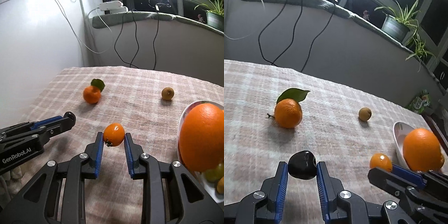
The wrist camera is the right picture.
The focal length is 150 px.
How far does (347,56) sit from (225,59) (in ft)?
1.631

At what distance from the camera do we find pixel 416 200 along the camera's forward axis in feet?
0.308

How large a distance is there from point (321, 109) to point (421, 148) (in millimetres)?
171

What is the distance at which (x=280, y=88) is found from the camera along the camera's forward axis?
0.798 feet

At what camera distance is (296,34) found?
48.6 centimetres

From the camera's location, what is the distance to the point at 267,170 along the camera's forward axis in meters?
0.131

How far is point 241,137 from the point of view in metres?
0.140

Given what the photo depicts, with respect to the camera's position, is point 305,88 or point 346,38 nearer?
point 305,88

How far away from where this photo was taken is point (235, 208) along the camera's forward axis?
55 mm

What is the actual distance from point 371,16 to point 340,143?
136.3 cm

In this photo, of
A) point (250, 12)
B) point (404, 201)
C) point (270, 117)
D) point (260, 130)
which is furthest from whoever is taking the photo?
point (250, 12)

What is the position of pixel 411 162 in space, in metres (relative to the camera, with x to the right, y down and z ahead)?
(0.115, 0.069, 0.197)

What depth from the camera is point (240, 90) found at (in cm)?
19.3

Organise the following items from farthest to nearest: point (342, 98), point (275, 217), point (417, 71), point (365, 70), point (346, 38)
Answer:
point (417, 71)
point (365, 70)
point (346, 38)
point (342, 98)
point (275, 217)

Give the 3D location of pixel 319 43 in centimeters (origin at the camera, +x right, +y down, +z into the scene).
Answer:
(-5.4, -27.0, 55.0)

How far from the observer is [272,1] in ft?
1.226

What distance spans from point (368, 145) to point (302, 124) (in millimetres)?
116

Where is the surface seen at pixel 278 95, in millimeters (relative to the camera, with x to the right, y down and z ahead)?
(-89, -27, 227)

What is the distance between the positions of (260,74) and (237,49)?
0.329 metres

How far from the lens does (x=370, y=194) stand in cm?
17.3

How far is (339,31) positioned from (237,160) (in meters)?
0.571

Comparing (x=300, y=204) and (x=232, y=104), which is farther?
(x=232, y=104)

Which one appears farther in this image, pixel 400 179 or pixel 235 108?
pixel 235 108
